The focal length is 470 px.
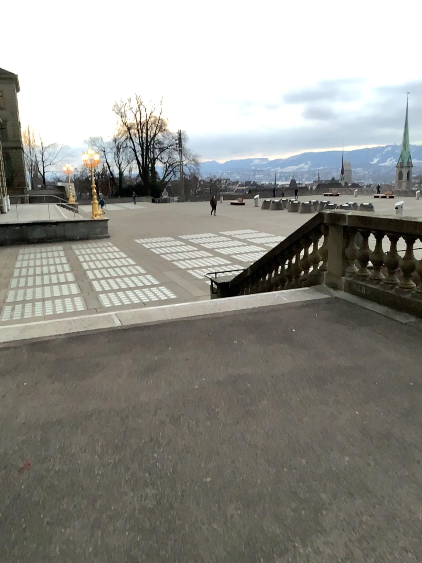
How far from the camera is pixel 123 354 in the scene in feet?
14.5

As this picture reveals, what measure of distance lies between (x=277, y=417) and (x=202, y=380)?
836 millimetres

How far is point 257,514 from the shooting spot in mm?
2219

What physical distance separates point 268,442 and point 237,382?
2.96 ft

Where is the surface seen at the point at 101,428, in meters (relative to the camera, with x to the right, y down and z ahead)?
(-0.72, 1.01, 3.07)

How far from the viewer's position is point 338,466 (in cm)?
258

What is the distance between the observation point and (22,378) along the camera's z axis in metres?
3.90

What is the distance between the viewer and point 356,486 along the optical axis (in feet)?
7.90

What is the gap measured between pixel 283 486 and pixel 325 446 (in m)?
0.47

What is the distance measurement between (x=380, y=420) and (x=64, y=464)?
6.55ft

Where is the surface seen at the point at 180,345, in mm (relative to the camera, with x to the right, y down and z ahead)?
(-295, 692, 4617)

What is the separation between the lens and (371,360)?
4051mm

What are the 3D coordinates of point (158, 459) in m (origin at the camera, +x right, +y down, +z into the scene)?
(-0.30, 1.07, 2.70)

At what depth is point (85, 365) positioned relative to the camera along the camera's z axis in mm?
4148

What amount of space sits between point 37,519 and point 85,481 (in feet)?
1.06

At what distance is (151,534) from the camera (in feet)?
6.94

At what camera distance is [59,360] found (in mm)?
4266
